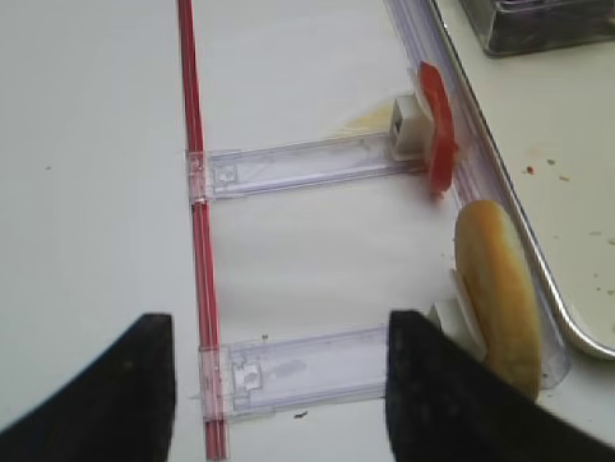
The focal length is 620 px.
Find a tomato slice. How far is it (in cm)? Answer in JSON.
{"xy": [444, 146], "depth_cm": 34.9}
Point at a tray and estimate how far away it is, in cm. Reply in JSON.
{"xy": [572, 116], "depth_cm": 41.7}
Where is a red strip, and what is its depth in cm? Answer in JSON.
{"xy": [203, 250], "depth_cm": 38.0}
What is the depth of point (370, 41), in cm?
47.0
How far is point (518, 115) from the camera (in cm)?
42.1
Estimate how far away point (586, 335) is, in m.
0.316
